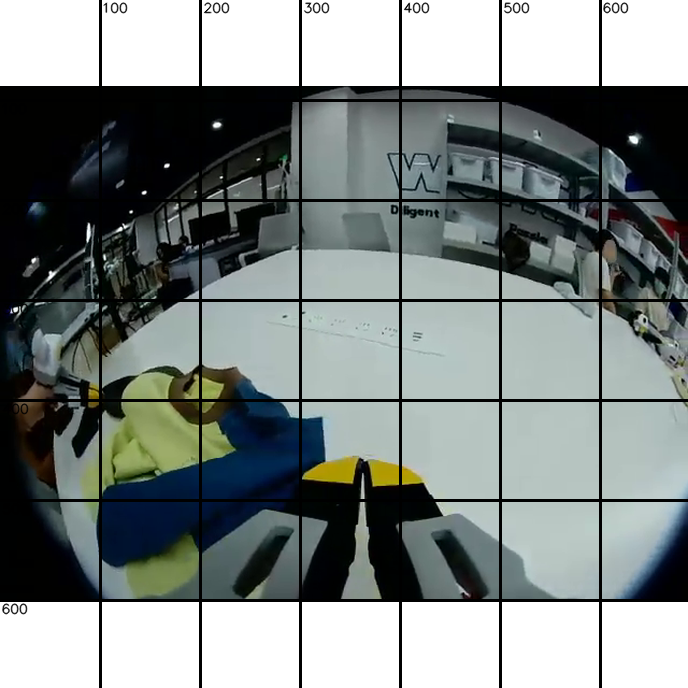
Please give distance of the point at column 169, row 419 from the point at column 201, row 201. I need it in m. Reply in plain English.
5.29 m or so.
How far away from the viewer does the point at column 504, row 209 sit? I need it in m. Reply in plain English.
Close to 1.57 m.
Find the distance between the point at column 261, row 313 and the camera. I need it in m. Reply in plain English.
Maybe 0.41 m.
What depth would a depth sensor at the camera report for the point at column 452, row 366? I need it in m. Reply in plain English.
It's roughly 0.27 m from the lens.
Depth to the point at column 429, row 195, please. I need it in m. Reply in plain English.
I'd estimate 1.82 m.
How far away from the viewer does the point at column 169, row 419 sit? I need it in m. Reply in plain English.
About 0.16 m.
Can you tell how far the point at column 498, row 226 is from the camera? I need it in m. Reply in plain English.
About 1.56 m.
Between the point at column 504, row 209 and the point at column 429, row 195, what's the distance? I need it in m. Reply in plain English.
Straight line: 0.80 m.
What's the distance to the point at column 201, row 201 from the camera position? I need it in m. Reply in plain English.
3.03 m or so.
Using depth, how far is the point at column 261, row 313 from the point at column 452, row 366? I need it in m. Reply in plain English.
Close to 0.35 m.
